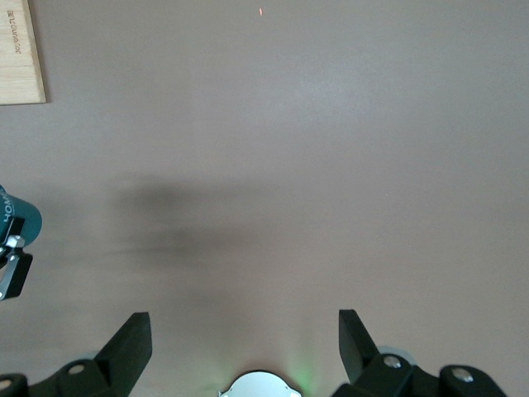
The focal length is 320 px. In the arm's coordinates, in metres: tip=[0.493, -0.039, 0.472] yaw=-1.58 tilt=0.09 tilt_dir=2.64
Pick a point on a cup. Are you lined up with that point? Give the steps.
Cup: at (30, 218)
Going straight down, the gripper lands at: (268, 184)
Offset right in the picture ≈ -0.319 m
Offset up in the picture ≈ -0.014 m
Picture right, in the arm's axes = (cos(yaw), sin(yaw)) = (cos(-1.58), sin(-1.58)) = (-0.009, -1.000)
Picture up, in the arm's axes = (-sin(yaw), cos(yaw)) = (1.000, -0.009)
Move = offset right · picture right + offset up · picture up = -0.319 · (-0.009, -1.000) + (-0.014) · (1.000, -0.009) = (-0.011, 0.319) m
New position = tip + move = (0.493, -0.039) + (-0.011, 0.319) = (0.482, 0.280) m
Length of the move = √((-0.011)² + 0.319²) = 0.319 m
Lined up (within 0.02 m)? 0.319 ≥ 0.02, so no
